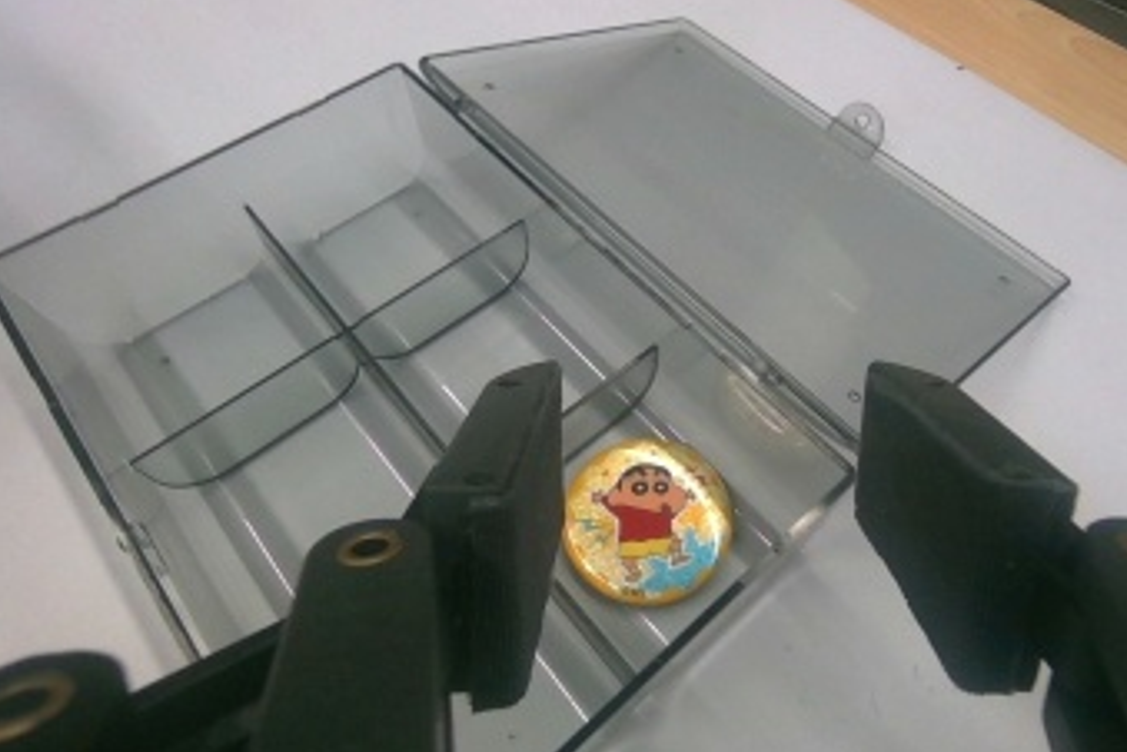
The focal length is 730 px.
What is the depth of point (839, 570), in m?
0.188
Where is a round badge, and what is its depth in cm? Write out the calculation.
Location: (646, 534)
Edges: (646, 440), (646, 603)
Apparent size = 603 - 440 = 163 px
True size: about 4.2 cm
Depth = focal length * true size / apparent size = 730 * 4.2 / 163 = 18.8 cm
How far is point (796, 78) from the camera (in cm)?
28.8
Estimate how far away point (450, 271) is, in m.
0.207
